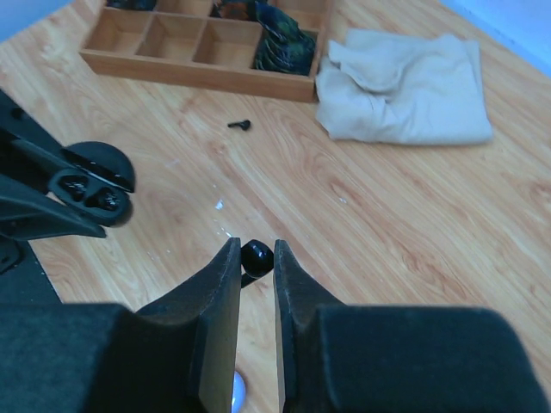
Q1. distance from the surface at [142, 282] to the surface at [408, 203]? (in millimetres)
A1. 348

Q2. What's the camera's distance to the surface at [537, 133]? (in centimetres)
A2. 44.7

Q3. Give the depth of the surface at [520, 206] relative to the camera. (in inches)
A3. 16.3

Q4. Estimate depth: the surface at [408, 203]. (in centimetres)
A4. 42.5

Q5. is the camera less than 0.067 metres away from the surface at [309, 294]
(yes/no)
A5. no

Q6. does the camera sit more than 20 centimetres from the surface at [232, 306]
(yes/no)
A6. no

